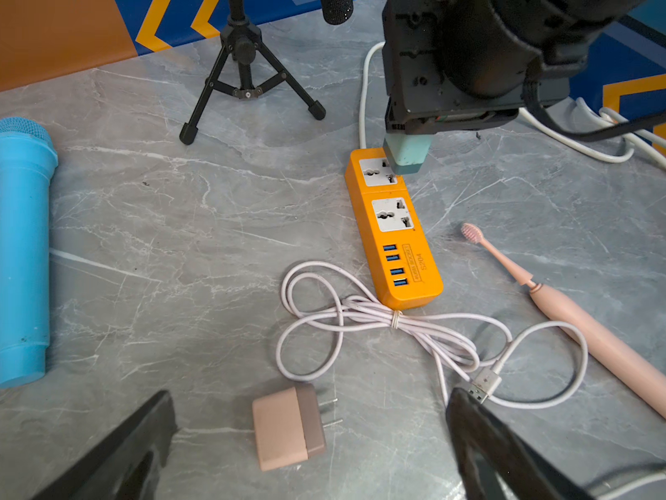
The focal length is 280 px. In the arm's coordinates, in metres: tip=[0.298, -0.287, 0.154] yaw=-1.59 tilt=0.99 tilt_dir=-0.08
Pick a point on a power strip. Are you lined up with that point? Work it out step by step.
Power strip: at (408, 283)
Where the gripper would land if lowered vertically: (296, 410)
Offset right in the image ≈ 0.093 m
Offset up in the image ≈ 0.089 m
Image right, in the arm's axes = (cos(yaw), sin(yaw)) = (cos(-1.59), sin(-1.59)) = (-0.019, -1.000)
Image up, in the arm's axes = (-sin(yaw), cos(yaw)) = (1.000, -0.019)
Move = offset right × image right + offset up × image up = 0.093 × (-0.019, -1.000) + 0.089 × (1.000, -0.019) = (0.087, -0.095) m
New position = tip + move = (0.298, -0.287) + (0.087, -0.095) = (0.385, -0.382) m
Distance to move = √(0.087² + (-0.095)²) = 0.129 m
Lined up (within 0.02 m)? 0.129 ≥ 0.02, so no
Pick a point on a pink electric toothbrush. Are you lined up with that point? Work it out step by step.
Pink electric toothbrush: at (642, 372)
Where the gripper would land if lowered vertically: (296, 410)
Offset right in the image ≈ 0.284 m
Offset up in the image ≈ 0.026 m
Image right, in the arm's axes = (cos(yaw), sin(yaw)) = (cos(-1.59), sin(-1.59)) = (-0.019, -1.000)
Image up, in the arm's axes = (-sin(yaw), cos(yaw)) = (1.000, -0.019)
Move = offset right × image right + offset up × image up = 0.284 × (-0.019, -1.000) + 0.026 × (1.000, -0.019) = (0.021, -0.284) m
New position = tip + move = (0.298, -0.287) + (0.021, -0.284) = (0.319, -0.571) m
Distance to move = √(0.021² + (-0.284)²) = 0.285 m
Lined up (within 0.02 m)? 0.285 ≥ 0.02, so no
